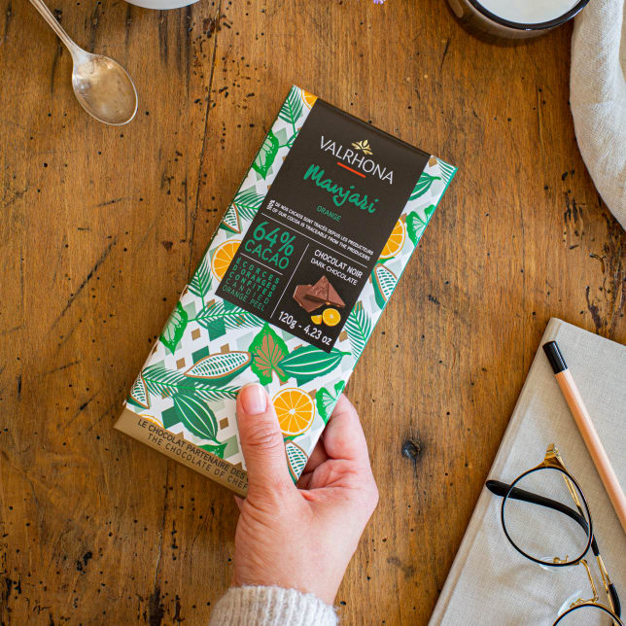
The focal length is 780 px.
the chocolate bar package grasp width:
3.6 in
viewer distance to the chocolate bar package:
15.5 in
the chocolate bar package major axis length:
7.6 in
